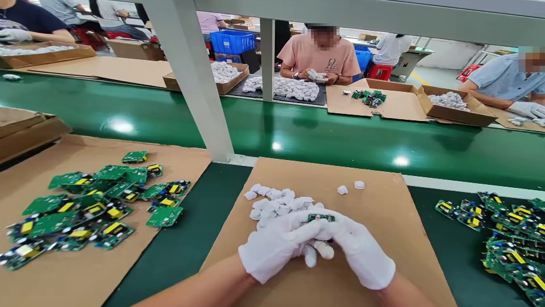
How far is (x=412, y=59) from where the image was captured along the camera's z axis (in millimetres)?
2838

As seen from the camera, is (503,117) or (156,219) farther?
(503,117)

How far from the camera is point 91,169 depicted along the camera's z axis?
1.902 feet

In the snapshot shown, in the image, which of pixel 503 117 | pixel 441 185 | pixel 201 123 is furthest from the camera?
pixel 503 117

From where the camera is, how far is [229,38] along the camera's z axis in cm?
271.5

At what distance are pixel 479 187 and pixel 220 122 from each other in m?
0.681

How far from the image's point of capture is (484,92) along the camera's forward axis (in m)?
0.857

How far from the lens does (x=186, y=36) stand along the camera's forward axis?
0.762ft

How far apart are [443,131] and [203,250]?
99.3cm

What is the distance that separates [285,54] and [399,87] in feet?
3.198

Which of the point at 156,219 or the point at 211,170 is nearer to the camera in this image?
the point at 156,219

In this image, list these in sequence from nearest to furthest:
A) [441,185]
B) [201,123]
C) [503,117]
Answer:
1. [201,123]
2. [441,185]
3. [503,117]

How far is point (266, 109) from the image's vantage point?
834 mm

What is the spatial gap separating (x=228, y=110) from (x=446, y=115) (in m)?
1.007

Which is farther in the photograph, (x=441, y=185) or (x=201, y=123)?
(x=441, y=185)

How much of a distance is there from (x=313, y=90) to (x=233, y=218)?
2.360 feet

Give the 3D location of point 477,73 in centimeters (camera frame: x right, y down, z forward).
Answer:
(117.9, -60.3, 79.0)

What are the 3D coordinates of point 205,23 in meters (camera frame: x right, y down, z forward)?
(-1.000, -2.551, 2.619)

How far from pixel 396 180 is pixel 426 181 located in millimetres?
82

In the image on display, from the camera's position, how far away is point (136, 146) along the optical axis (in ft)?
1.864

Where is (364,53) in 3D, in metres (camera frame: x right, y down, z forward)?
(1.353, -1.962, 2.306)

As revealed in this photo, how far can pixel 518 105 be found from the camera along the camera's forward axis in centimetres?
70.2

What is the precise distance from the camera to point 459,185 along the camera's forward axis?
1.372 ft
